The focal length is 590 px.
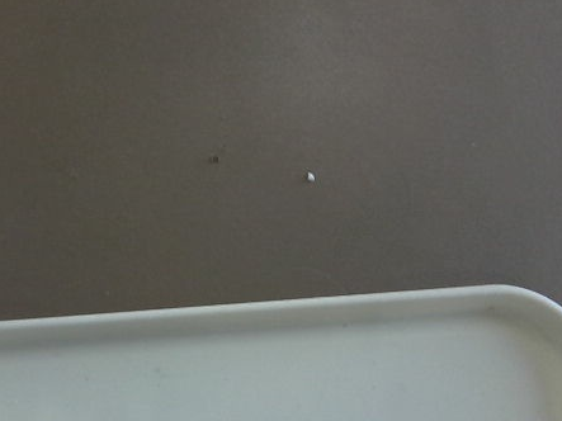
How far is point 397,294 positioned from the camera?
0.698 feet

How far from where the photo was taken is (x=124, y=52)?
0.233 metres

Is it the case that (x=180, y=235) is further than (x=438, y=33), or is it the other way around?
(x=438, y=33)

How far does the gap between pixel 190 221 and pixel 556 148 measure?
0.143 m

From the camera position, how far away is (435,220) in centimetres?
22.5

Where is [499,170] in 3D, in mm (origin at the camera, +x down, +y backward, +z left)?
(-15, -230, -83)

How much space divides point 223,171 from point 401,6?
98 millimetres

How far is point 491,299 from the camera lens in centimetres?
21.3

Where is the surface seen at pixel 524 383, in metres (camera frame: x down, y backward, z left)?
(0.061, -0.212, -0.086)

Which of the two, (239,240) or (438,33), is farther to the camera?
(438,33)

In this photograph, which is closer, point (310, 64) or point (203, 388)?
point (203, 388)

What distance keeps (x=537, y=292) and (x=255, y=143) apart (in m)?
0.118

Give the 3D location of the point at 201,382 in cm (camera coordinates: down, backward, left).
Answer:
(6.2, -20.7, 2.9)

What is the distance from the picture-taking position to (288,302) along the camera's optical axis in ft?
0.692

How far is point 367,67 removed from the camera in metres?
0.236

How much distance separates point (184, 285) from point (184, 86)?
0.258ft

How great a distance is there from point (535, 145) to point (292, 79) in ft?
0.318

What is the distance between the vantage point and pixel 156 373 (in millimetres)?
207

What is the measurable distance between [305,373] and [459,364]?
0.181 feet

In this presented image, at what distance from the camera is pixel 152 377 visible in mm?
207

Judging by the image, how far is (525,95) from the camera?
236 millimetres
